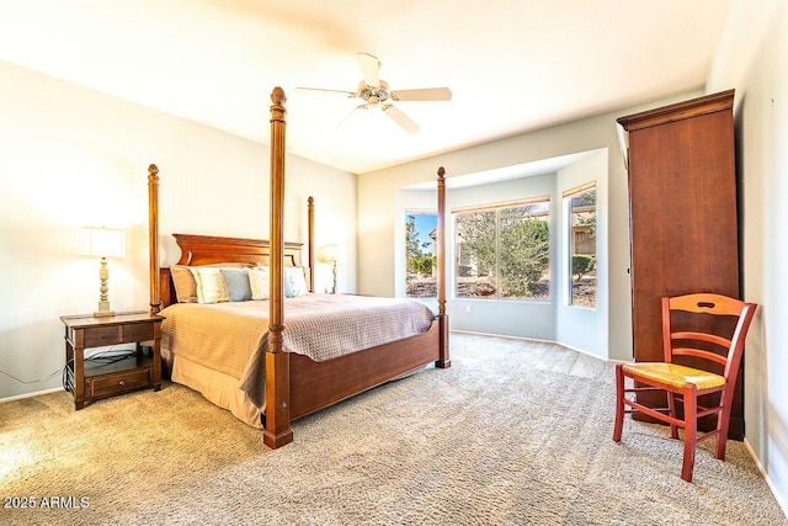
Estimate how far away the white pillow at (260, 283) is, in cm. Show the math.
Edges: (258, 265), (258, 300)
Real size ~ 37.6 cm
Apparent size = 300 - 265 = 35 px
Focal length ~ 340 px
Distance from the camera = focal length * real size / apparent size = 340 * 37.6 / 35 = 365.3 cm
